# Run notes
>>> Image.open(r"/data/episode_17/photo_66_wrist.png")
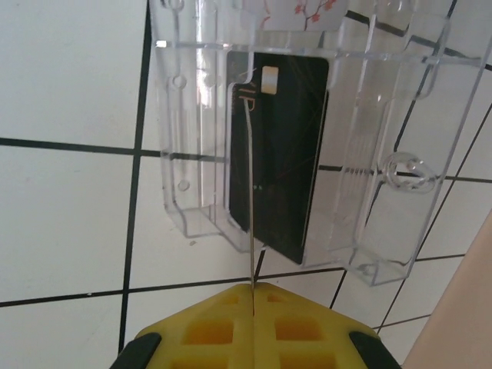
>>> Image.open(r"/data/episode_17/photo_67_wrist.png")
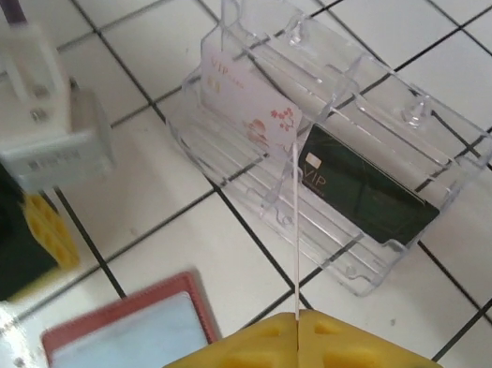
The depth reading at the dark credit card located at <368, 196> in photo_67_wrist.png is twenty-three centimetres.
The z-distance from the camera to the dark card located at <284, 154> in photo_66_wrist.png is fourteen centimetres.
